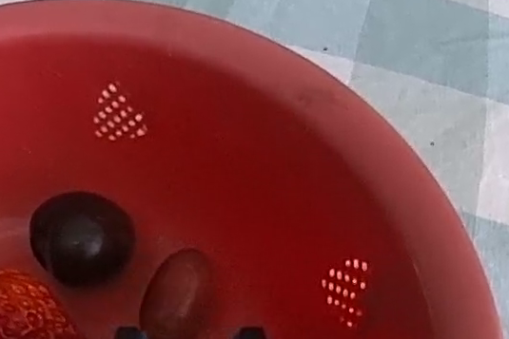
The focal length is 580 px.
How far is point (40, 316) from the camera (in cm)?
13.6
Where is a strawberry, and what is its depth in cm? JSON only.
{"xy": [14, 338], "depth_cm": 13.1}
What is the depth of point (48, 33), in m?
0.149
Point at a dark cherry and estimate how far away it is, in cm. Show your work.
Pixel: (83, 238)
Edge pixels: (29, 239), (135, 239)
Apparent size = 135 - 29 = 106 px
Real size ~ 2.9 cm
Depth = focal length * real size / apparent size = 580 * 2.9 / 106 = 15.9 cm
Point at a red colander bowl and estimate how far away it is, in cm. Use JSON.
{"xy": [90, 15], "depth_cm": 15.0}
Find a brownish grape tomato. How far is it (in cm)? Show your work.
Pixel: (176, 300)
Edge pixels: (147, 286), (208, 316)
Apparent size = sqrt((208 - 147)**2 + (316 - 286)**2) = 68 px
Real size ~ 1.8 cm
Depth = focal length * real size / apparent size = 580 * 1.8 / 68 = 15.4 cm
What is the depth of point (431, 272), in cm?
10.8
